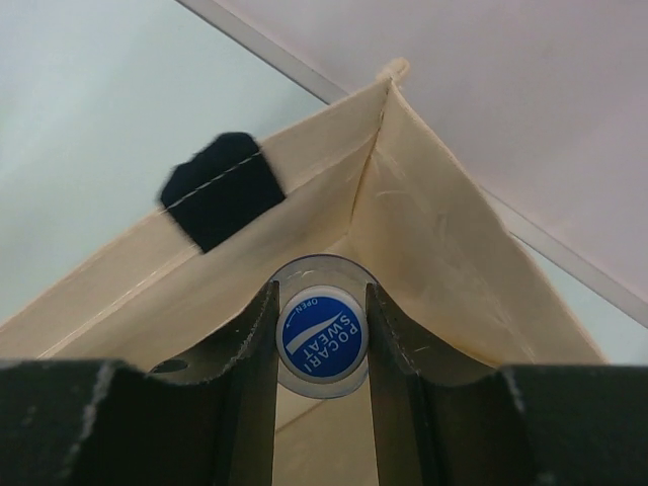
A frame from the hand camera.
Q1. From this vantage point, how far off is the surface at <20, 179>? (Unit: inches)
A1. 14.9

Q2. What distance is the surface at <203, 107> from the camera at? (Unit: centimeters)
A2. 39.8

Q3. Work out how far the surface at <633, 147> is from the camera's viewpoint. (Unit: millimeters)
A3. 247

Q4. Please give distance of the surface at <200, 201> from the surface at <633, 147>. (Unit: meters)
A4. 0.266

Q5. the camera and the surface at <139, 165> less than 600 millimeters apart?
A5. Yes

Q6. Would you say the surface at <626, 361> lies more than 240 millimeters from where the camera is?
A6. Yes

